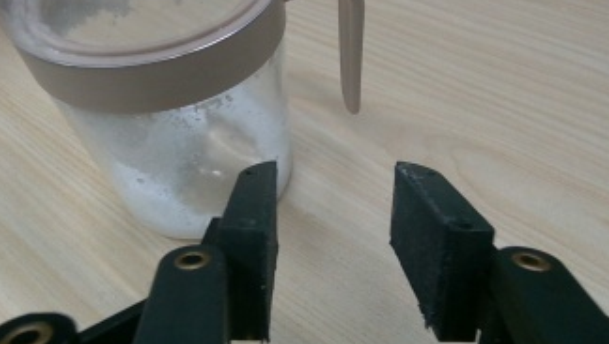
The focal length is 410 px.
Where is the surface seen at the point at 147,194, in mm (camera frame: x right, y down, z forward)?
(-56, 8, 145)

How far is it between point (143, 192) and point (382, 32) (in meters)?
0.180

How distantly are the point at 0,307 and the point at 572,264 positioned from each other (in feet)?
0.732

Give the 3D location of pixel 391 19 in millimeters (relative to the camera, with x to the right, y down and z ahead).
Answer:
(56, -98, 263)

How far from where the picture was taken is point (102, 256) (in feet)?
0.547

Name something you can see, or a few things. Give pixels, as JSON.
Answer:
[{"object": "thin handle", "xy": [350, 40]}]

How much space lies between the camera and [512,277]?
0.211 ft

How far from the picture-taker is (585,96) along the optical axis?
0.219 meters

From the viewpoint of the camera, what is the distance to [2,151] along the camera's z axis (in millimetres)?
202

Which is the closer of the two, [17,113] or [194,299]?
[194,299]

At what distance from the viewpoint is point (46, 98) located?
22.4cm

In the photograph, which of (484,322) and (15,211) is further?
(15,211)

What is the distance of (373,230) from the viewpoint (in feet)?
0.565

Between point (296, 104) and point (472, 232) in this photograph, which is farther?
point (296, 104)

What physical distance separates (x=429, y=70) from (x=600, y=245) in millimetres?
120

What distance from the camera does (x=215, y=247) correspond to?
0.071 meters

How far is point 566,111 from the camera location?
8.37 inches

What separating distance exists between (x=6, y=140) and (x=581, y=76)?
31.1 centimetres
